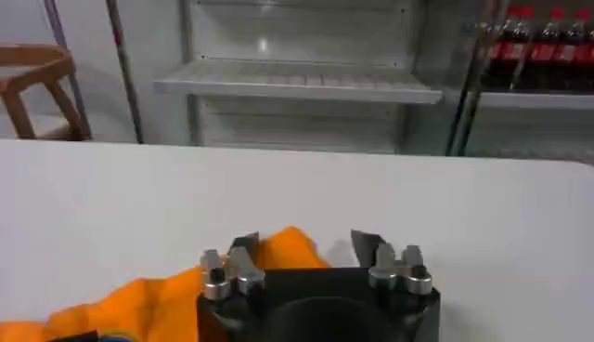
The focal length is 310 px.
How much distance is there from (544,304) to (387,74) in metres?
1.054

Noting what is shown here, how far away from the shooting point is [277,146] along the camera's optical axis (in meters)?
1.400

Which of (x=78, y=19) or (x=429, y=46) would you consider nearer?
(x=429, y=46)

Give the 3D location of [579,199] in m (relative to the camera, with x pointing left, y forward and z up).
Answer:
(-0.277, 0.302, -0.022)

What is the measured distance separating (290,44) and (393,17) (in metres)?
0.405

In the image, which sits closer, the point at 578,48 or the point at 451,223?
the point at 451,223

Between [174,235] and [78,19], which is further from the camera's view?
[78,19]

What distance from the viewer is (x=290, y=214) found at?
10.34 inches

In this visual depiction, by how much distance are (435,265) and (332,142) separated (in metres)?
1.184

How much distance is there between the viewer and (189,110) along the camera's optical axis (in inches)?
53.30

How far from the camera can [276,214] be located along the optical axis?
262 millimetres

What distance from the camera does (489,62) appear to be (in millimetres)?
822

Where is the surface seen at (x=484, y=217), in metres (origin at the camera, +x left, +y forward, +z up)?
(-0.161, 0.269, -0.035)

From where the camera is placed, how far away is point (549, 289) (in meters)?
0.203

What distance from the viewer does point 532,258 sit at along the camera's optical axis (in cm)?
22.6

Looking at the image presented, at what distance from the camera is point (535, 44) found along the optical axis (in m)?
0.893

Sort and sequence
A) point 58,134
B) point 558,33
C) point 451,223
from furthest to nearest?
1. point 58,134
2. point 558,33
3. point 451,223

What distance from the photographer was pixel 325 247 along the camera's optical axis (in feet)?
0.749

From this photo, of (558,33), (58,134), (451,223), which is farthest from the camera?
(58,134)

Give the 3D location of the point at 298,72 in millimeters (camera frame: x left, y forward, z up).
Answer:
(9, 1106, 377)

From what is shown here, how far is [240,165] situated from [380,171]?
153 millimetres

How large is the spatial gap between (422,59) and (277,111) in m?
0.610

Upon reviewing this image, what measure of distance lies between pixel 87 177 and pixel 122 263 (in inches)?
5.76
